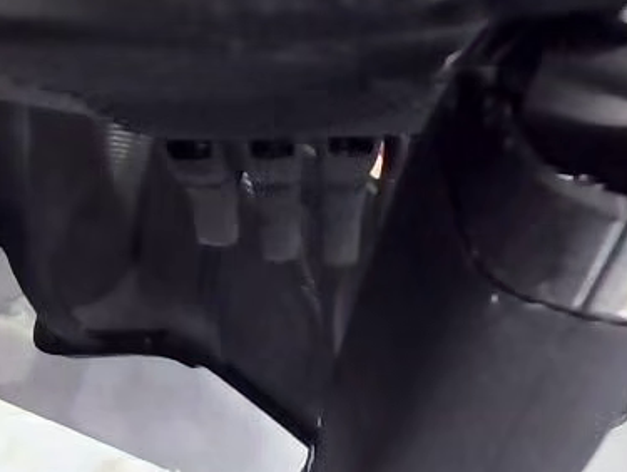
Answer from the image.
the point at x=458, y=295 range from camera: 56 millimetres
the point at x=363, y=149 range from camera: 138 millimetres
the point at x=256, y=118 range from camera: 72 millimetres
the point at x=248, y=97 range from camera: 63 millimetres
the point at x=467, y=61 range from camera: 53 millimetres
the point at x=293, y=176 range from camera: 152 millimetres
